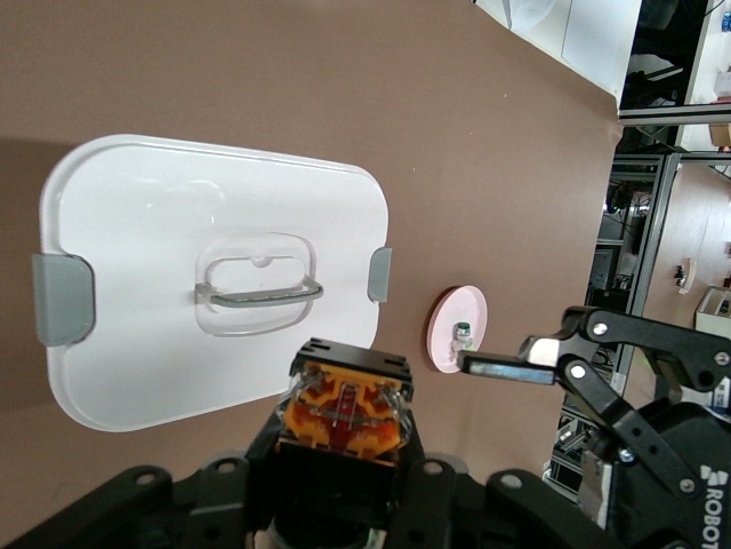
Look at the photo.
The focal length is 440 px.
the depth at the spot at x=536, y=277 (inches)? About 44.0 inches
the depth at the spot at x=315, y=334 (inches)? About 18.6 inches
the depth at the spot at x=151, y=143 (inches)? About 12.9 inches
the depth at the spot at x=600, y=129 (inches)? About 46.9 inches
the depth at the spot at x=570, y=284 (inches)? About 50.1 inches
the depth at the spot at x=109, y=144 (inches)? About 12.3 inches
